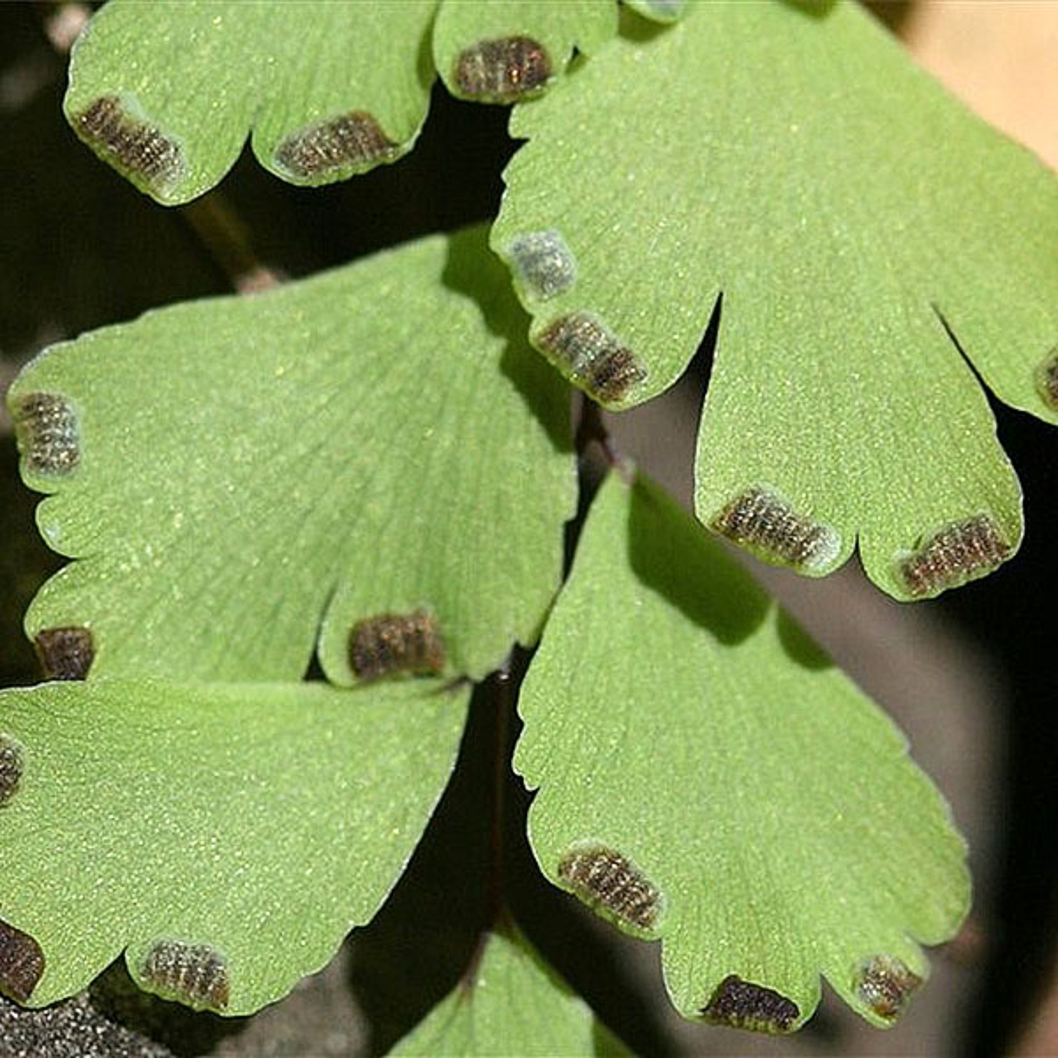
How far from the camera would you say the brown sorus at (776,529) is? Answer in a sentence.
From the look of it, the brown sorus at (776,529) is 5cm from the camera.

If I'm looking through this camera, how far away is the green leaflet at (305,473)? Answer in a sentence.
From the lens, the green leaflet at (305,473) is about 5cm away.

Is the separation between the spot at (933,741) and the camera under 20cm? Yes or no?
yes

Under 3cm from the camera, the spot at (889,764)? Yes or no?
no

How far apart, point to point, are the brown sorus at (776,529) and the green leaflet at (305,473)? Answer in a sentence.
The green leaflet at (305,473) lies at a distance from the brown sorus at (776,529) of about 1cm.

Not the pixel distance, the real one: how far is the spot at (117,709) from the spot at (933,741)? Answer in a sentence.
The distance separating the spot at (117,709) and the spot at (933,741) is roughly 3cm.

distance from camera to the spot at (364,783)? Tell me briefly.
The camera is separated from the spot at (364,783) by 5cm.

camera to the spot at (117,709) distance pls
Answer in a sentence.
Relative to the camera, the spot at (117,709) sits at a depth of 5cm.

